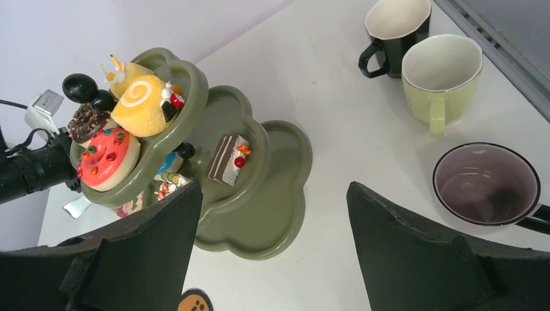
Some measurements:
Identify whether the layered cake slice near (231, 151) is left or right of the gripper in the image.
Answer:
left
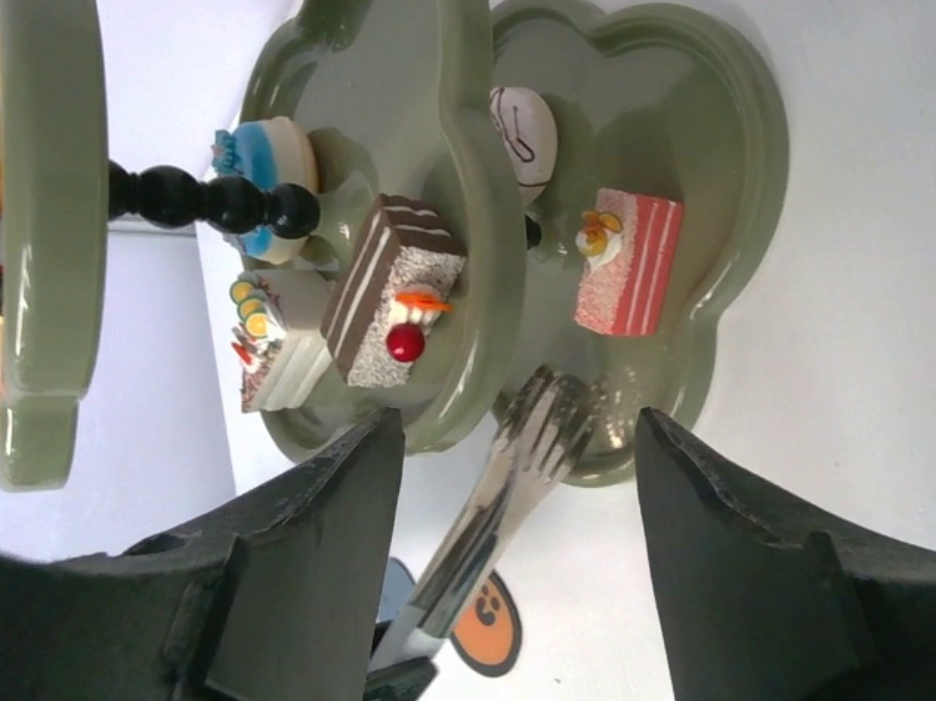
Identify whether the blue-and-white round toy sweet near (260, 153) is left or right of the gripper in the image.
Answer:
left
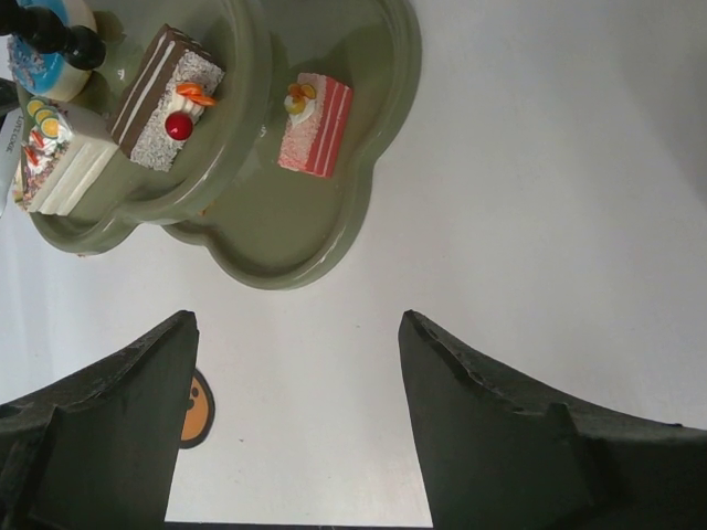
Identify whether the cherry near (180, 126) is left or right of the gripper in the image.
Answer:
left
